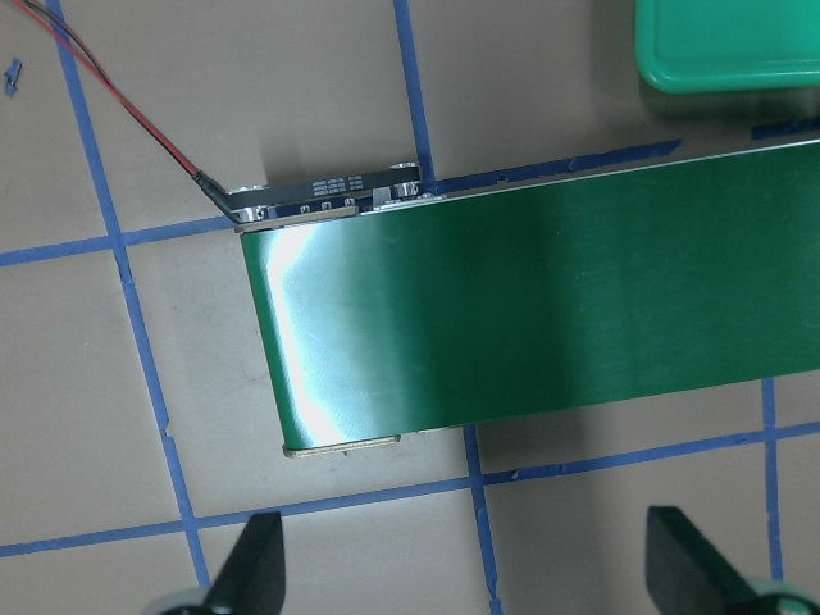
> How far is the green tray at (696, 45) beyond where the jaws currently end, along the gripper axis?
Around 286 mm forward.
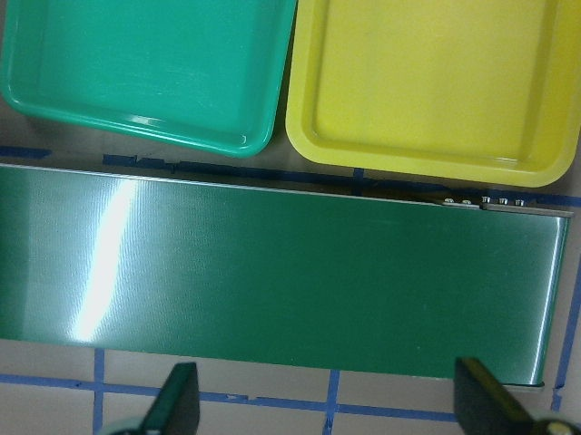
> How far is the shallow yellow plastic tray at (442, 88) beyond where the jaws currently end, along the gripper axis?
Around 254 mm forward.
